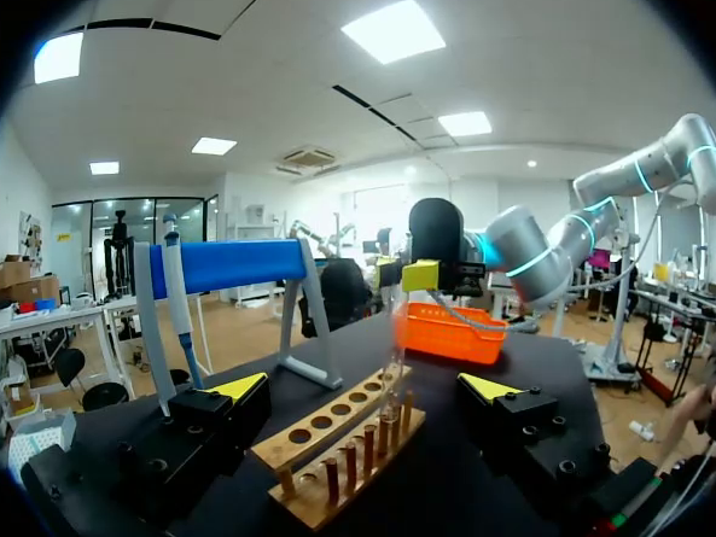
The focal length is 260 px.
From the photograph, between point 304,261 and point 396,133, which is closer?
point 304,261

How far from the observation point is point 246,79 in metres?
1.75

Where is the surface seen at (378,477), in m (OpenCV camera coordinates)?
(0.023, 0.239, 0.222)

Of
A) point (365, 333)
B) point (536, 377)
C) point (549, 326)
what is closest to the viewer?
point (536, 377)

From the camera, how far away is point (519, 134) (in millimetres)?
2657

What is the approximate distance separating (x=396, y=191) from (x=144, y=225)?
5.74 metres

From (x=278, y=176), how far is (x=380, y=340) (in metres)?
5.20

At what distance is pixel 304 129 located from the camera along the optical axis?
3.06 m

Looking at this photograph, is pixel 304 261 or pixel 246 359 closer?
pixel 304 261

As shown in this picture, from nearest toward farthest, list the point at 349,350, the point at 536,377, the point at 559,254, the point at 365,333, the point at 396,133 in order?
the point at 559,254 → the point at 536,377 → the point at 349,350 → the point at 365,333 → the point at 396,133

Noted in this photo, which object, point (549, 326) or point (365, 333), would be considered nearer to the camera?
point (365, 333)

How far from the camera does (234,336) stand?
8.972ft

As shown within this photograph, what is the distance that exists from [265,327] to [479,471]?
3204 millimetres

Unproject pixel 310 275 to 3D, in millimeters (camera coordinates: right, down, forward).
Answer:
(-82, 12, 443)

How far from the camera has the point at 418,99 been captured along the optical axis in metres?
2.29

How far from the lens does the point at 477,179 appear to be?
4.68 metres

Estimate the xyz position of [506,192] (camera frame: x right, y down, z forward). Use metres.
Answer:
(2.969, -1.578, 4.391)

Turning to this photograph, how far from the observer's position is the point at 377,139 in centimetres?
348.5

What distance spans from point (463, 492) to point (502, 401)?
0.24m

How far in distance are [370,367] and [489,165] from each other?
4590 mm

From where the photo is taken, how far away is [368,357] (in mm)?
567

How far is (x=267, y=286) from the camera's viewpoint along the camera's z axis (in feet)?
15.54

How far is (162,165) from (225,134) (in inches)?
67.00
